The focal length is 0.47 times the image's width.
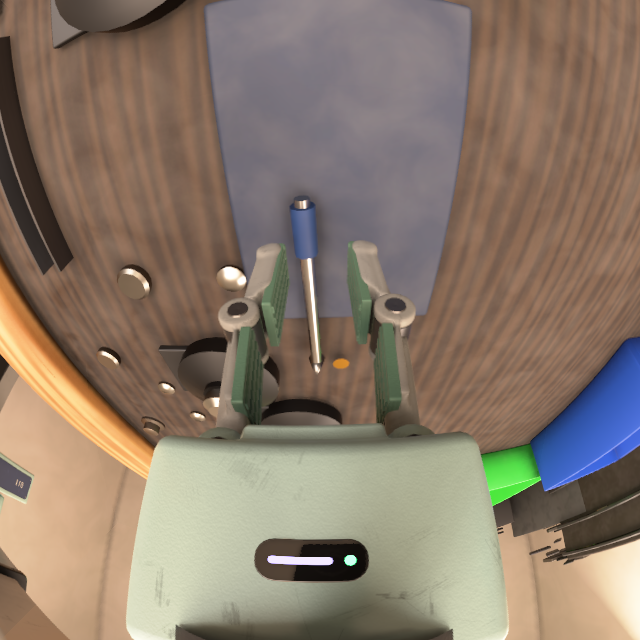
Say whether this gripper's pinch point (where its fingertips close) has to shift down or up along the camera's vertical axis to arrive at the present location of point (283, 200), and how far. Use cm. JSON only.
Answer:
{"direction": "up", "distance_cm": 5.8}

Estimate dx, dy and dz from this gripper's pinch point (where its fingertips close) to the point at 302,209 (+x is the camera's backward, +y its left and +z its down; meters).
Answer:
(-0.034, 0.009, -0.048)

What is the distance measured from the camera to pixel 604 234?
0.185 metres

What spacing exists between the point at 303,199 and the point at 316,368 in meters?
0.159

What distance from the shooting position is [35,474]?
3.090ft

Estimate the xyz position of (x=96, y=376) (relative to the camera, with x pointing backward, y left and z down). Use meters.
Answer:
(-0.343, 0.321, 0.081)

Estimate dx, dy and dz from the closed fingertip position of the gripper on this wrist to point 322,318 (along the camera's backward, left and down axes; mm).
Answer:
(-128, -3, 17)

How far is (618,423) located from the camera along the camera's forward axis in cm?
28.5

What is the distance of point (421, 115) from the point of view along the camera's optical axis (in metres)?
0.138

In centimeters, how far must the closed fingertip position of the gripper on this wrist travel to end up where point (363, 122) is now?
9.8

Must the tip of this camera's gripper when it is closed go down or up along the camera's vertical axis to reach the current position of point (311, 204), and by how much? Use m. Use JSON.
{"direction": "up", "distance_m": 0.053}

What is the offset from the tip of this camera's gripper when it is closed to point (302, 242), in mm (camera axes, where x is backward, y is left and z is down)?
(-49, 10, -31)

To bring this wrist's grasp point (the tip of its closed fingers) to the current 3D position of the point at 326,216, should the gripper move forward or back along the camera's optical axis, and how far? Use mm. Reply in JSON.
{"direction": "forward", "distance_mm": 52}

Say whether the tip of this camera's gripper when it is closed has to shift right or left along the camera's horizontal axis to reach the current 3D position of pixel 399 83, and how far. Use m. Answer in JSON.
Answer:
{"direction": "right", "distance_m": 0.045}

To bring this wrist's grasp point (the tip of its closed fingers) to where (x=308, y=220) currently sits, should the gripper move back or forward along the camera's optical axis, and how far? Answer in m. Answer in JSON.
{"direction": "forward", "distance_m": 0.039}

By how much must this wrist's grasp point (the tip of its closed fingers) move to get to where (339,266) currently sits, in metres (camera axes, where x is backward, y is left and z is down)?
(-0.080, -0.015, -0.021)

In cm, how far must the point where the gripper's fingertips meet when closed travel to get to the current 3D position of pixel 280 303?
2.1

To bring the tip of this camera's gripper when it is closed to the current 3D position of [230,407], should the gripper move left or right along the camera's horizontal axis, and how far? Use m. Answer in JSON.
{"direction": "left", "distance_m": 0.024}
